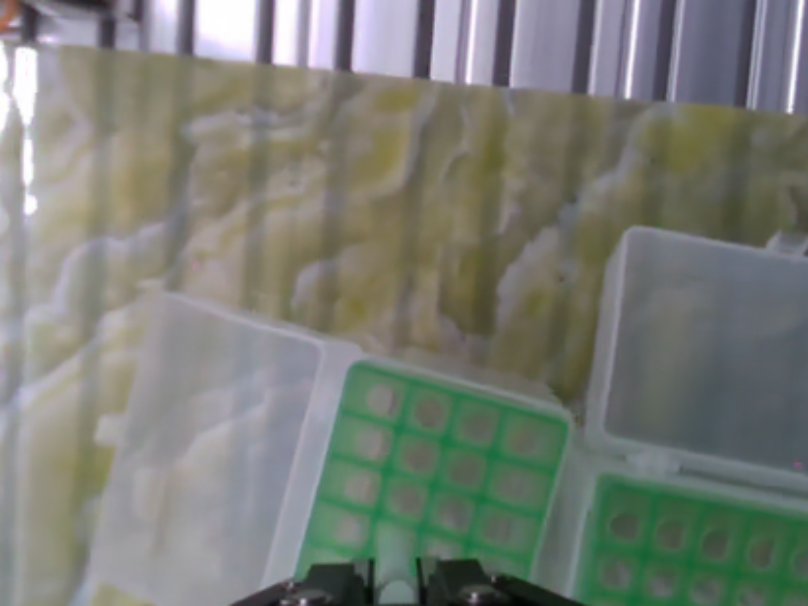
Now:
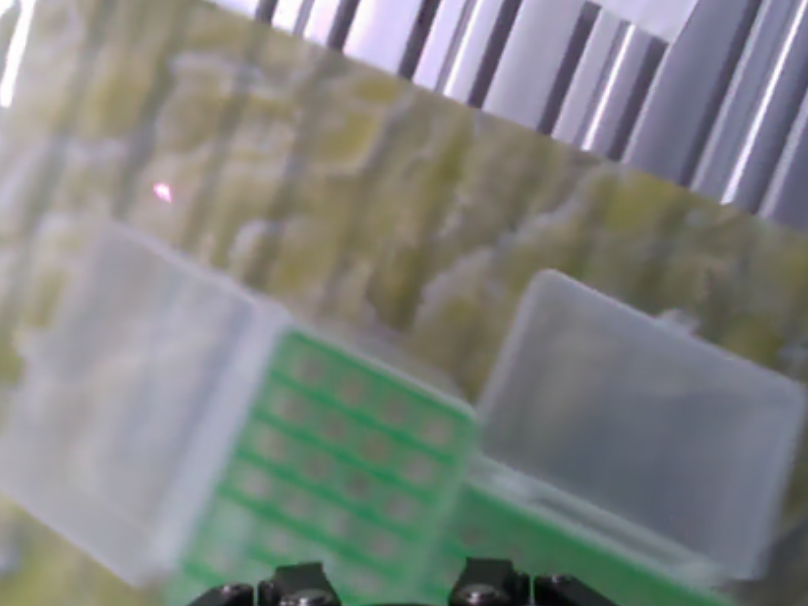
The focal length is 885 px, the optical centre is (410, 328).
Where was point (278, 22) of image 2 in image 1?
[279, 60]
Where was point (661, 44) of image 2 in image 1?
out of view
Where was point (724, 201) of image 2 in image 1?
[788, 110]
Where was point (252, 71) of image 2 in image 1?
[267, 116]
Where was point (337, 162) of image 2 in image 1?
[375, 181]
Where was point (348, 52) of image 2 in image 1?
[358, 69]
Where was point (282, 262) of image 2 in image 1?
[345, 299]
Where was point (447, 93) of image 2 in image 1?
[469, 81]
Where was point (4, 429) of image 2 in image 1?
[114, 538]
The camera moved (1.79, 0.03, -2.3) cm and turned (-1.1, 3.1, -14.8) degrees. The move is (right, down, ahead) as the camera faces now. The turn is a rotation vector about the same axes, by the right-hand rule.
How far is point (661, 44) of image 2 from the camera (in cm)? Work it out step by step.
In image 1: out of view, so can't triangulate
Depth by eye: about 46.6 cm
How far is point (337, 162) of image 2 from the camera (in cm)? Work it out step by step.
In image 1: (375, 181)
Lens distortion: small
With the camera's turn undone = (375, 181) rotated by (1.1, -3.1, 14.8) degrees = (368, 153)
Parallax in x = 368 - 337 = 31 px
Pixels from centre = 368 - 410 = -42 px
Depth = (focal length * move right - pixels from centre * move ahead) / parallax = (885 * 1.79 - (-42) * (-2.3)) / 31 = (1584.15 - 96.6) / 31 = 1487.55 / 31 = 48.0 cm
